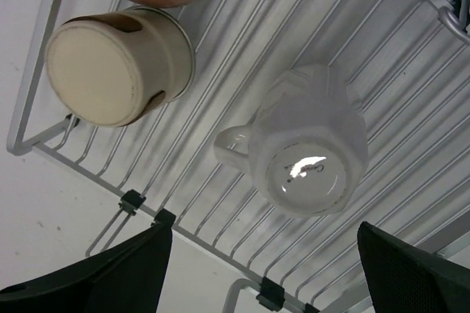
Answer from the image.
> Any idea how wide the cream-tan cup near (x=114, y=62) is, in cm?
7.0
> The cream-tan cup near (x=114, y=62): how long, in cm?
10.6
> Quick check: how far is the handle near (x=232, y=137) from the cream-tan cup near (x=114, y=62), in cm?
10.5
